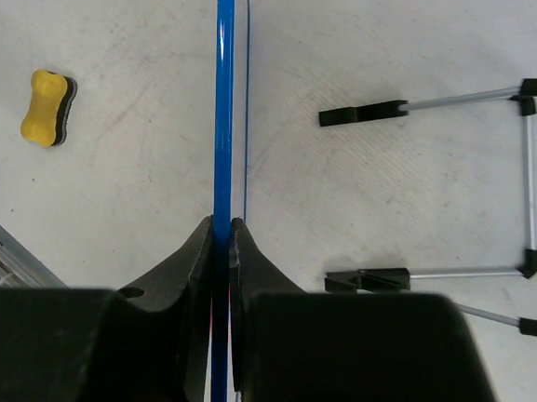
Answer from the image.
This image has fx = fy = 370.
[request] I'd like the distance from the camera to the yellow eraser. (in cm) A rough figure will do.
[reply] about 35cm
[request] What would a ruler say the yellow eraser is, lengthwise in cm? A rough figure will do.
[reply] about 7cm
